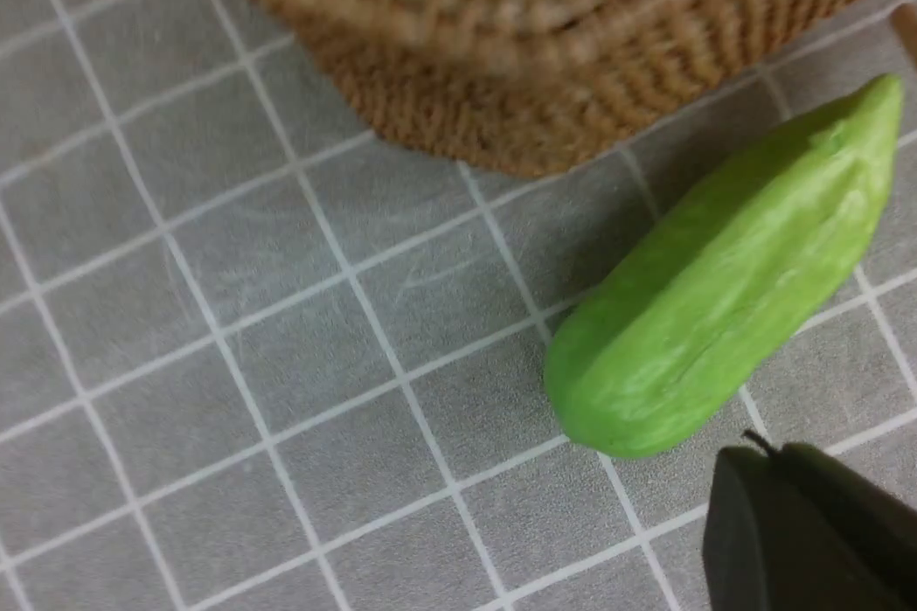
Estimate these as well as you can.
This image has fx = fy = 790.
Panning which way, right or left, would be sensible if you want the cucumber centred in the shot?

Right.

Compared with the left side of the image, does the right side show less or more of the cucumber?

More.

